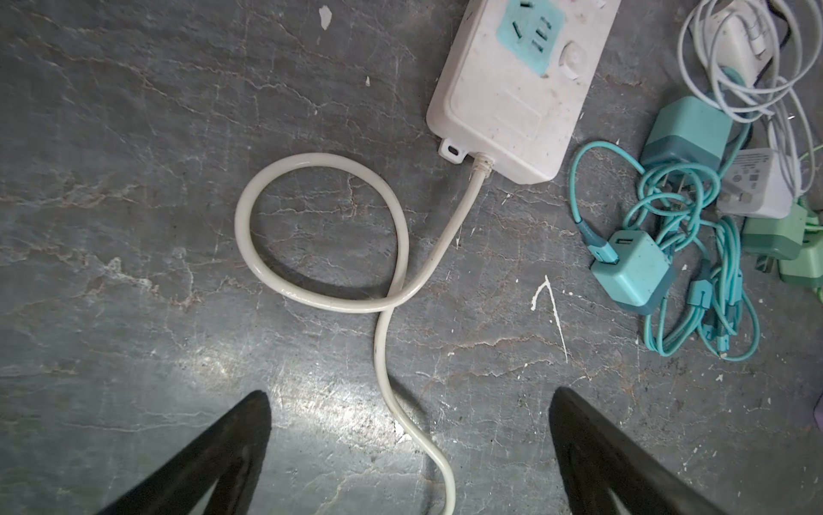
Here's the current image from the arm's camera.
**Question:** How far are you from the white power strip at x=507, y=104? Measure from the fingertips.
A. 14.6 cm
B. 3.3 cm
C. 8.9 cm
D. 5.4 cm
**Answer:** A

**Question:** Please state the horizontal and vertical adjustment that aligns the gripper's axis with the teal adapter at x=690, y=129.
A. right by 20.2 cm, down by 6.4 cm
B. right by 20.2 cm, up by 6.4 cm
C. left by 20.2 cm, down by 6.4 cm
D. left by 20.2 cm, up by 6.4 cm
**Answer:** B

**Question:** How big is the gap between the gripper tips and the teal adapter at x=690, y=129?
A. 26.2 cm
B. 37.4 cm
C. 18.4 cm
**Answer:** A

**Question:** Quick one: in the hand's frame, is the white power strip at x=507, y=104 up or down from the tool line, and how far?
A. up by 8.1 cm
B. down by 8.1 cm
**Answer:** A

